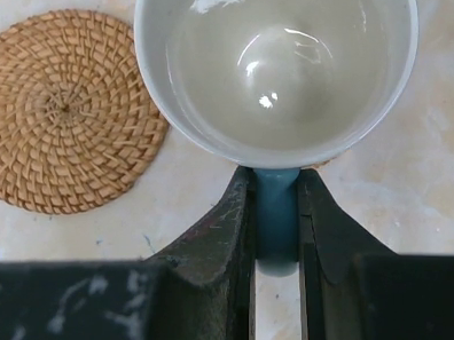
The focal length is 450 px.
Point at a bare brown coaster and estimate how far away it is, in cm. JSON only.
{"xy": [57, 124], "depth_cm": 22.4}
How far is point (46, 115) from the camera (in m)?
0.225
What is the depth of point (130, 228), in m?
0.222
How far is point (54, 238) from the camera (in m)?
0.218
